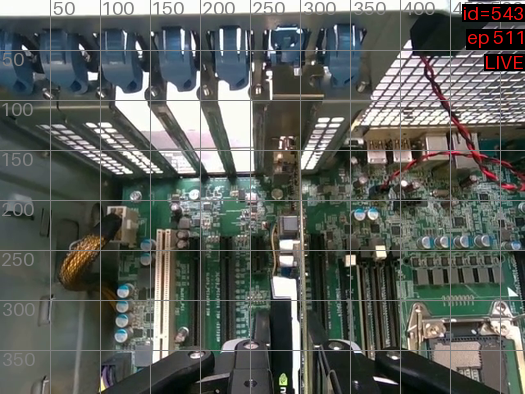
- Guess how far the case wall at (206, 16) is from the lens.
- 9 cm
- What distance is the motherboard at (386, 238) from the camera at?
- 22 cm
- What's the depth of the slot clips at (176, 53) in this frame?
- 11 cm
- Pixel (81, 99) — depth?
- 12 cm
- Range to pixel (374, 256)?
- 21 cm
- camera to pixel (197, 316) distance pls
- 21 cm
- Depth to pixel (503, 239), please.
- 22 cm
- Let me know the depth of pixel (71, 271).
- 15 cm
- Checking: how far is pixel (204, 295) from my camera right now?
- 22 cm
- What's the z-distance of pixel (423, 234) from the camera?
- 23 cm
